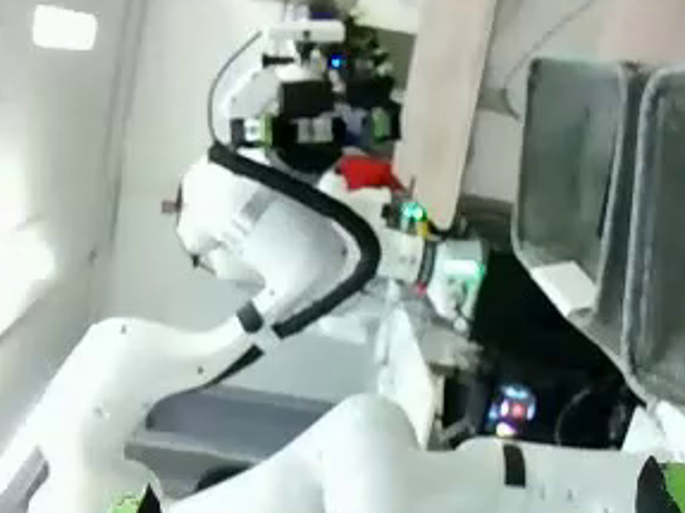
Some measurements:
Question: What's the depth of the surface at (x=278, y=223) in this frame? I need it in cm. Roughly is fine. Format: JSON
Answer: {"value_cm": 89}

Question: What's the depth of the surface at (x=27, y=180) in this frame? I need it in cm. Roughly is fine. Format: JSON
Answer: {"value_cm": 430}

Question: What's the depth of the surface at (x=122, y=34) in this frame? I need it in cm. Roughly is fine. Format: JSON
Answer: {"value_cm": 555}

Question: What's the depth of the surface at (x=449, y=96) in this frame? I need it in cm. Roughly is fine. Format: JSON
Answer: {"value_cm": 222}

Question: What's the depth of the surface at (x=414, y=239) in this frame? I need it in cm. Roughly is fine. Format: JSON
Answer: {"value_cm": 209}

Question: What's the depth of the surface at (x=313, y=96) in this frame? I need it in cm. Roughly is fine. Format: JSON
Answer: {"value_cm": 81}

